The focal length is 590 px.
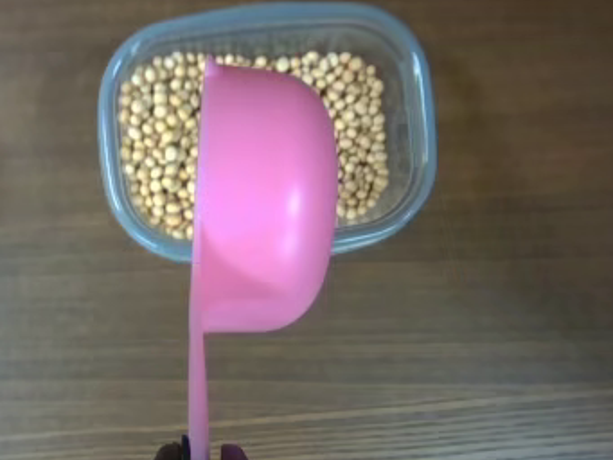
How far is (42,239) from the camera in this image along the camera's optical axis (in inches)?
12.98

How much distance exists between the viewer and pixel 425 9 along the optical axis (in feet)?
1.230

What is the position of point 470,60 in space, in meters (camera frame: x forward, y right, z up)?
(0.379, 0.095, 0.102)

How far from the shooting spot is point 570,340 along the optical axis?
387 millimetres

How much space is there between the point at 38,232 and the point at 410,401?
0.249 meters

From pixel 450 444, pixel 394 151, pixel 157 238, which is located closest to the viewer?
pixel 157 238

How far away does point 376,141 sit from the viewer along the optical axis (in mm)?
329

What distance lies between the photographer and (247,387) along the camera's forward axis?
1.149ft

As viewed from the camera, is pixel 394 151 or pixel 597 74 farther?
pixel 597 74

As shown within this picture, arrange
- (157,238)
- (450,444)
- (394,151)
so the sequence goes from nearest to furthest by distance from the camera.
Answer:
(157,238), (394,151), (450,444)

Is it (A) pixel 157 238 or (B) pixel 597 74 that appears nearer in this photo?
(A) pixel 157 238

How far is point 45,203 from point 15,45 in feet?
0.317

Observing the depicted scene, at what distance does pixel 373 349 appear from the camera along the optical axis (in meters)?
0.365

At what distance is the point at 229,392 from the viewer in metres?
0.348

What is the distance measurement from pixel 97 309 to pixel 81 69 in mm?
145

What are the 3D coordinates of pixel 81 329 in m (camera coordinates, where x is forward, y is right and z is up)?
(0.333, -0.136, -0.060)

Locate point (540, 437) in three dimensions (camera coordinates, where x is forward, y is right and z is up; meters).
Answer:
(0.382, 0.141, -0.129)

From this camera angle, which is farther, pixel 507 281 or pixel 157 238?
pixel 507 281

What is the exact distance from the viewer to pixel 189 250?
0.274m

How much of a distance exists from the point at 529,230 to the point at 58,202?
286 millimetres

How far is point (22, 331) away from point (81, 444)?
78mm

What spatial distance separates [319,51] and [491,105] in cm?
12.4

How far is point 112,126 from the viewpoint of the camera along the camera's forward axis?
270 millimetres
